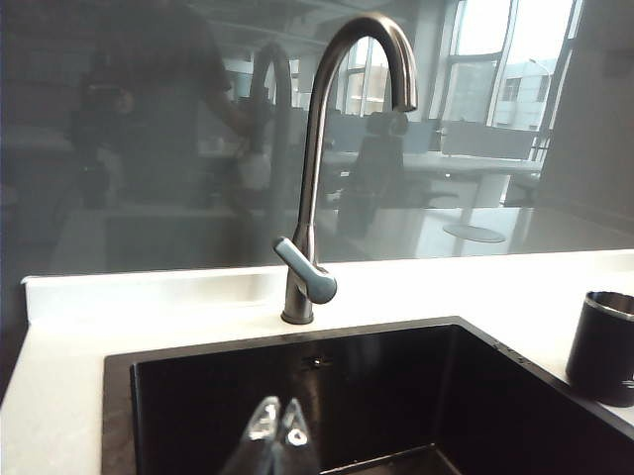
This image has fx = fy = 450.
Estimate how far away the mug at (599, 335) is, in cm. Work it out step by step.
Real size ~ 13.0 cm
Edge pixels: (599, 291), (599, 401)
Size in pixels = 401 - 291 = 110 px
Distance = focal length * real size / size in pixels = 450 * 13.0 / 110 = 53.2 cm
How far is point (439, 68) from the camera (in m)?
0.733
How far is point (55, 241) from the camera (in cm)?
55.0
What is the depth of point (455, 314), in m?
0.714
